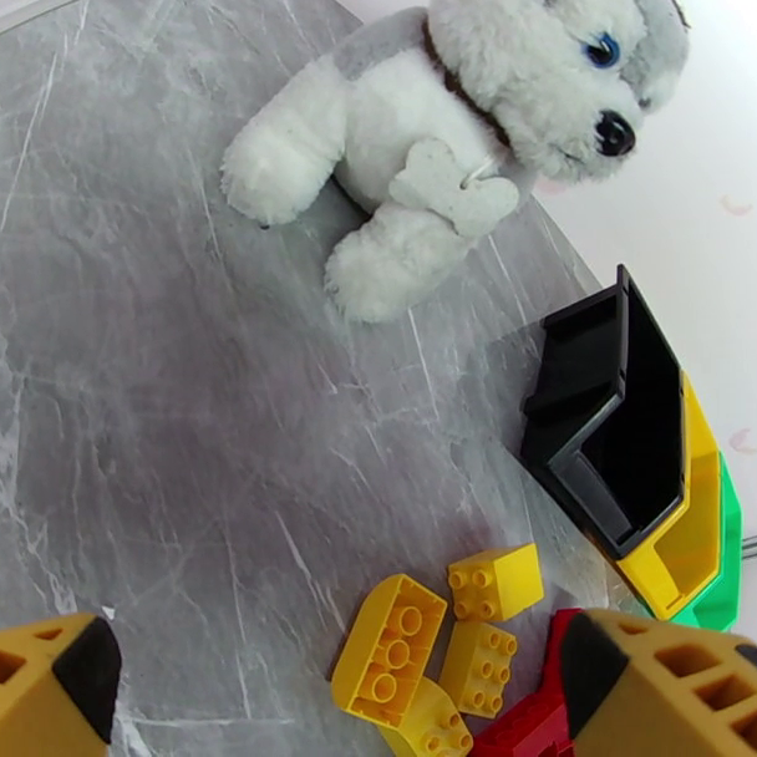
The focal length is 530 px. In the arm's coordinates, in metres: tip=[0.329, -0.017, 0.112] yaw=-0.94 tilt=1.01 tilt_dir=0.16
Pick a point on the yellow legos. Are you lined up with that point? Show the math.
Yellow legos: at (389, 648)
Going straight down, the gripper lands at: (173, 612)
Error right in the image ≈ 0.084 m
Error up in the image ≈ -0.014 m
Image right, in the arm's axes = (cos(yaw), sin(yaw)) = (cos(-0.94), sin(-0.94)) = (0.590, -0.808)
Image up, in the arm's axes = (-sin(yaw), cos(yaw)) = (0.808, 0.590)
Move = error right * image right + error up * image up = 0.084 * (0.590, -0.808) + (-0.014) * (0.808, 0.590) = (0.038, -0.076) m
New position = tip + move = (0.329, -0.017) + (0.038, -0.076) = (0.367, -0.093) m
Distance to move = sqrt(0.038^2 + (-0.076)^2) = 0.085 m
Lined up (within 0.02 m)? 0.085 >= 0.02, so no
